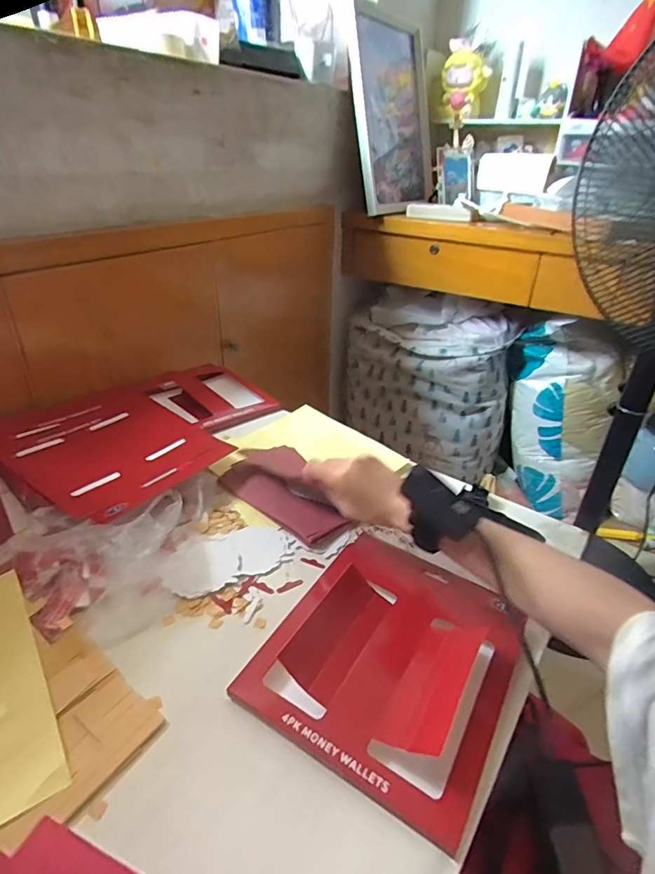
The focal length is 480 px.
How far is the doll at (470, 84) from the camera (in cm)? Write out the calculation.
Endpoints: (472, 42), (450, 118)
True size ≈ 22.5 cm
Apparent size = √((472 − 450)² + (118 − 42)²) = 79 px
Distance = focal length × true size / apparent size = 480 × 22.5 / 79 = 136.7 cm
